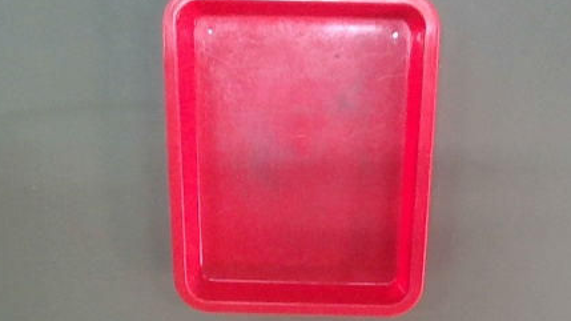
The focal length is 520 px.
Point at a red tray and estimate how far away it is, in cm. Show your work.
Position in the image: (300, 91)
Edges: (168, 148), (430, 153)
Size in the image = sqrt((430 - 168)^2 + (153 - 148)^2) = 262 px
Actual size: about 26.4 cm
Depth = focal length * actual size / size in the image = 520 * 26.4 / 262 = 52.4 cm
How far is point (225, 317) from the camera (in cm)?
58.9
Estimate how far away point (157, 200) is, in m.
0.56
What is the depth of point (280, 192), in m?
0.55
